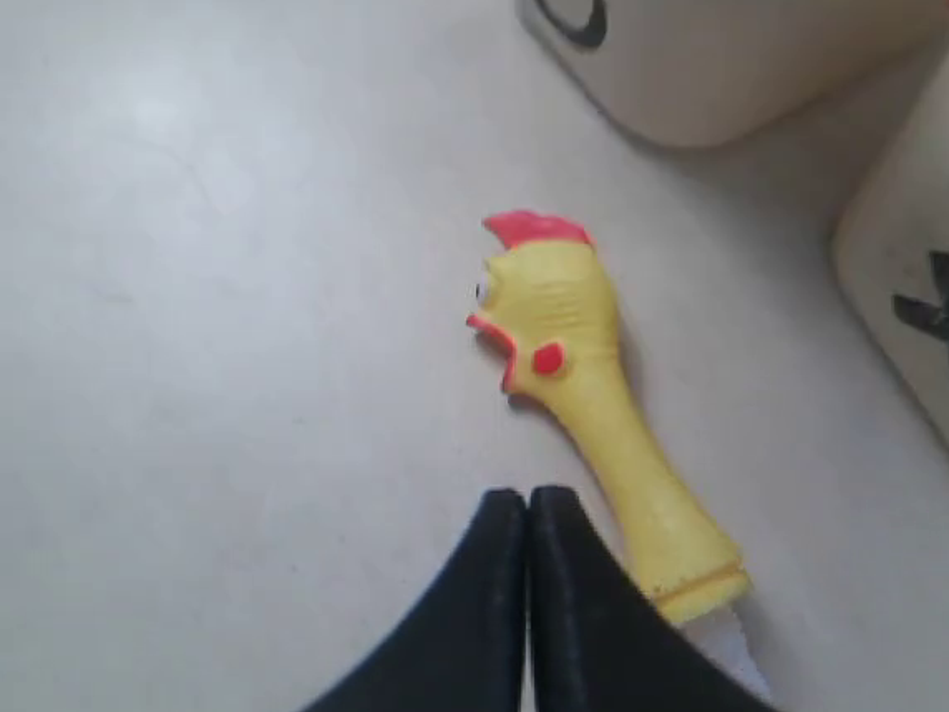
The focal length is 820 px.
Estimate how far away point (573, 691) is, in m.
0.069
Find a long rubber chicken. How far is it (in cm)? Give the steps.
Location: (548, 297)
Endpoints: (498, 215), (689, 617)
Apparent span = sqrt((689 - 498)**2 + (617 - 215)**2) = 445 px
Actual span ~ 16.8 cm
Depth = focal length * actual span / apparent span = 820 * 16.8 / 445 = 31.0 cm
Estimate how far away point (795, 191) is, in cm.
37.1
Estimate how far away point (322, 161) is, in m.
0.364
